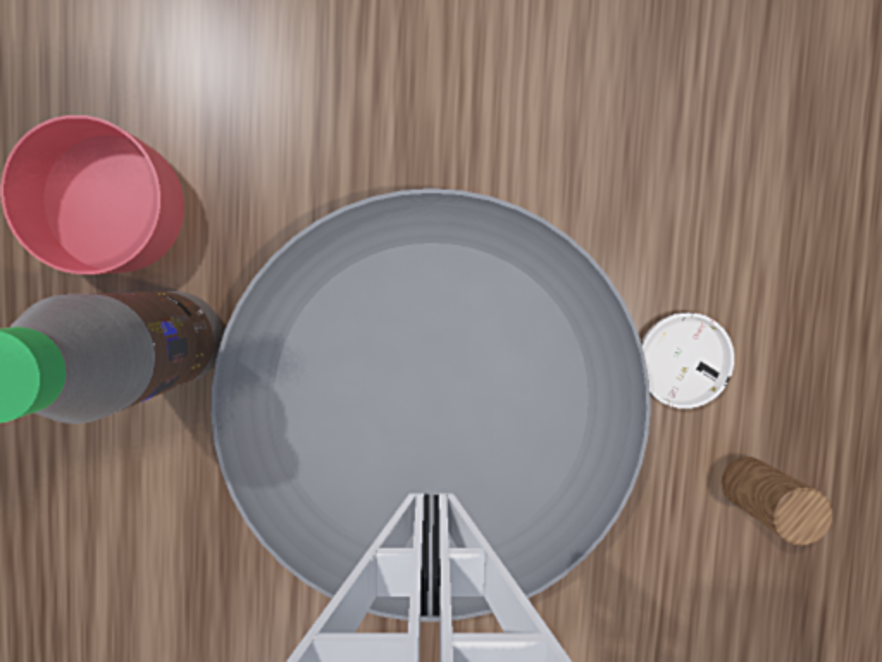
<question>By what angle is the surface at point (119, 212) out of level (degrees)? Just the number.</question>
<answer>0</answer>
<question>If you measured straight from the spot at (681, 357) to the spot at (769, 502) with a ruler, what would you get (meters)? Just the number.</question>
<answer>0.085</answer>
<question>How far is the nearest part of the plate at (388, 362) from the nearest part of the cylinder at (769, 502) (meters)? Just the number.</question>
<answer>0.062</answer>
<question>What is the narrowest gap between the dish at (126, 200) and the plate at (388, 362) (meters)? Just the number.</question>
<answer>0.053</answer>
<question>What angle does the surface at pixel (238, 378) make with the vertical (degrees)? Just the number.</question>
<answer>41</answer>
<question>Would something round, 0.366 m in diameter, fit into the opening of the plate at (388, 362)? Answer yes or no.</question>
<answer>no</answer>
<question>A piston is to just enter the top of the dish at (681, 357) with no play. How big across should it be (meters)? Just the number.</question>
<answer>0.050</answer>
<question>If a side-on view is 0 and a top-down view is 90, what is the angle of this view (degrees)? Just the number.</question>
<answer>85</answer>
